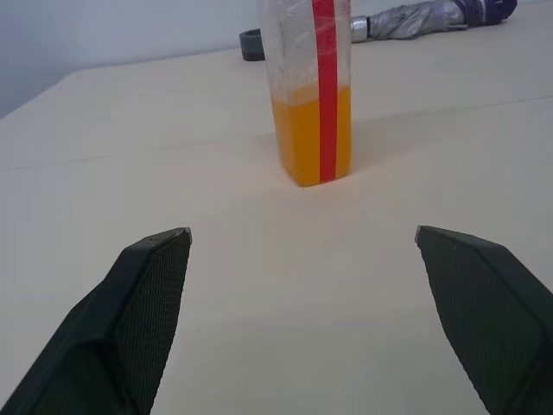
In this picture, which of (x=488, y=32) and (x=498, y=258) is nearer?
(x=498, y=258)

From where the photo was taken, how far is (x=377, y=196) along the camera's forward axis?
0.734 ft

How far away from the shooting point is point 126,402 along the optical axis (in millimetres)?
62

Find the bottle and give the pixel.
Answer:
(308,91)

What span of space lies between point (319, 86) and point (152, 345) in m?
0.168

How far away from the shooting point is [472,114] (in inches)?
11.50

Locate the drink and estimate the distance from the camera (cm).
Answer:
(313, 133), 21.3 cm

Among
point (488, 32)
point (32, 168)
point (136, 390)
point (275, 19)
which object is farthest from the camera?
point (488, 32)

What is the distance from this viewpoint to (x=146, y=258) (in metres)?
0.073

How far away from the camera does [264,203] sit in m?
0.233

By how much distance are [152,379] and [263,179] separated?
19.5 centimetres

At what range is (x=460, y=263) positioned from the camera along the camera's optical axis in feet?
0.264

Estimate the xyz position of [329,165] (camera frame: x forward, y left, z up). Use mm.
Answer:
(230, -35, 30)

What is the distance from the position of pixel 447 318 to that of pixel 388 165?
0.178 m

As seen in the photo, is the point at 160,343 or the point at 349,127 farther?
the point at 349,127

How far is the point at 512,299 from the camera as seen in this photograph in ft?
0.207

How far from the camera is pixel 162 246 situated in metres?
0.081

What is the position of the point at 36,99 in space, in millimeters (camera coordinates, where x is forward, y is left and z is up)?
(526, 376, 172)

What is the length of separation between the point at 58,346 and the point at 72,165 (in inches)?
12.31
